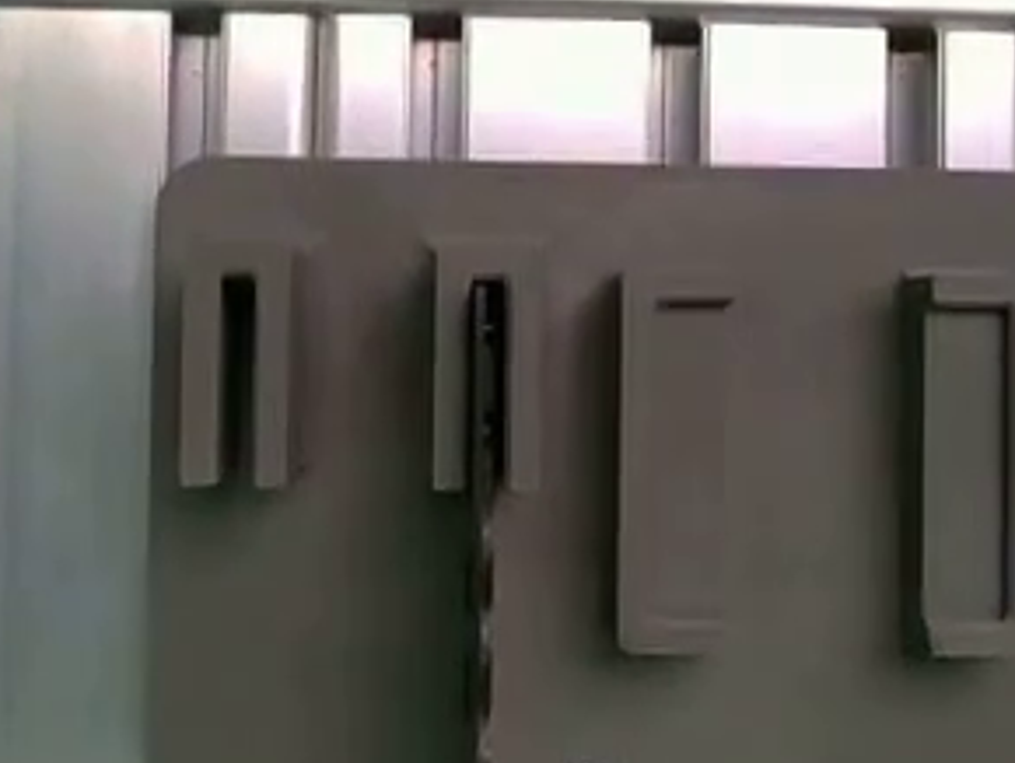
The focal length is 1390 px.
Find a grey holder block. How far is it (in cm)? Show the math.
Position in the image: (971, 435)
Endpoints: (971, 274), (971, 656)
Size in pixels = 656 - 274 = 382 px
Real size: about 5.8 cm
Depth = focal length * real size / size in pixels = 1390 * 5.8 / 382 = 21.1 cm
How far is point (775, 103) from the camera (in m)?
0.229
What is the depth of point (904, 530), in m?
0.221
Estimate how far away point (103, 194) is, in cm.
22.7
